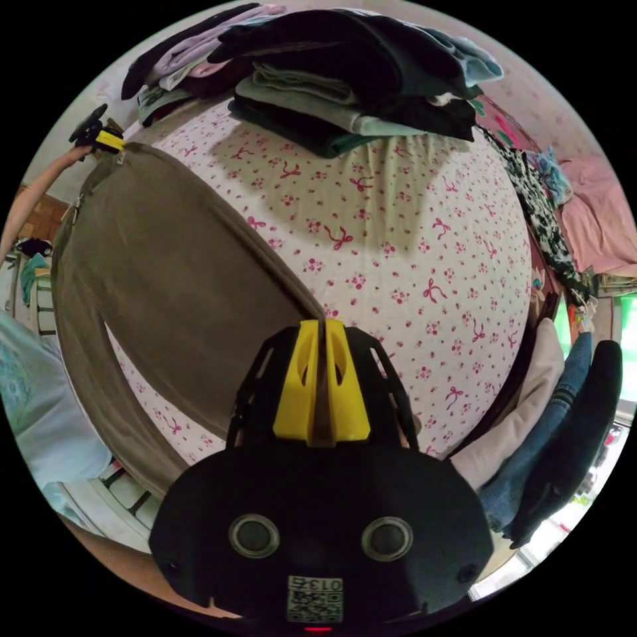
(1) depth of the point at column 375, row 419
Solution: approximately 6.2 centimeters
(2) need distance the point at column 261, row 233 to the point at column 233, row 363
Solution: approximately 14.1 centimeters
(3) What's the distance to the point at column 417, row 384 from the camera position?
Solution: approximately 18.5 centimeters
(4) Give the depth of the point at column 328, row 227 relative to the camera.
Solution: approximately 18.4 centimeters
(5) Depth to the point at column 261, row 233, please.
Solution: approximately 18.2 centimeters
